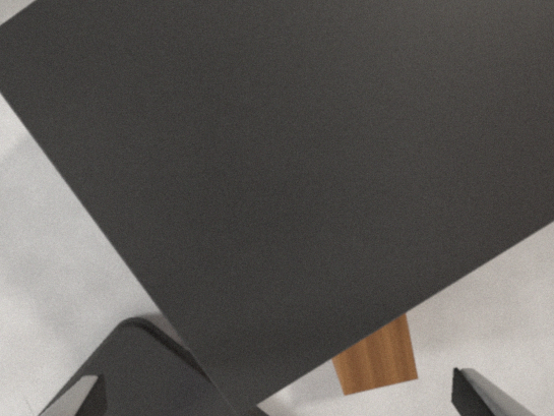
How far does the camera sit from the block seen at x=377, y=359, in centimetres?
The distance between the lens and the block seen at x=377, y=359 is 17.6 cm.

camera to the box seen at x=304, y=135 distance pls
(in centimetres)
The distance from the camera to the box seen at x=304, y=135 is 11.5 cm.

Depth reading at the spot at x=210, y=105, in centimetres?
The spot at x=210, y=105 appears at a camera distance of 11.2 cm.

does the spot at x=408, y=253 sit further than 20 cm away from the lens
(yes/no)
No.

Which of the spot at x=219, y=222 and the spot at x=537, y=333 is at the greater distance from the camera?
Measured from the camera, the farther of the spot at x=219, y=222 and the spot at x=537, y=333 is the spot at x=537, y=333.

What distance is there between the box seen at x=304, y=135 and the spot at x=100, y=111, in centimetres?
distance from the box seen at x=304, y=135 to the spot at x=100, y=111 is roughly 5.1 cm

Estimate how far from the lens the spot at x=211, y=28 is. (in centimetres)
In this image, the depth of the spot at x=211, y=28 is roughly 10.9 cm.

